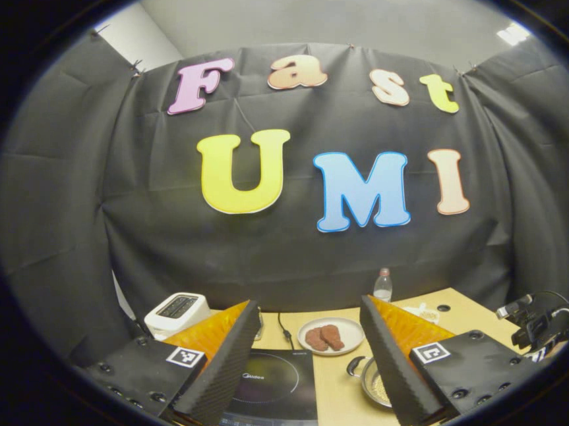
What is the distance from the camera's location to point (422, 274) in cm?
69.9

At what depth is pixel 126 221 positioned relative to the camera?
749 millimetres

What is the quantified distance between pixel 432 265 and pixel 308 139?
772mm

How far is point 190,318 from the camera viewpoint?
1.596ft

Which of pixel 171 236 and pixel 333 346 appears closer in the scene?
pixel 333 346

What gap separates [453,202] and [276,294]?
33.61 inches

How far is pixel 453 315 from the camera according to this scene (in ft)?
1.56

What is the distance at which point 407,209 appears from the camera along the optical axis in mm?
701

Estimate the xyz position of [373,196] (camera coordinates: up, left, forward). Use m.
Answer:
(0.067, -0.320, 0.710)

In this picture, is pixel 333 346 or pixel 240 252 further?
pixel 240 252

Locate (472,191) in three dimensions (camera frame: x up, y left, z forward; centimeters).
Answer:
(10.4, -83.2, 65.5)

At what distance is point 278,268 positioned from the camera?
757mm

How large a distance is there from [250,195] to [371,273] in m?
0.56

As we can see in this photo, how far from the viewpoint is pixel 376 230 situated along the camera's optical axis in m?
0.72

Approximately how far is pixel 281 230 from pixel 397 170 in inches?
19.81

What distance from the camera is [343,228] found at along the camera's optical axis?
73.4 centimetres
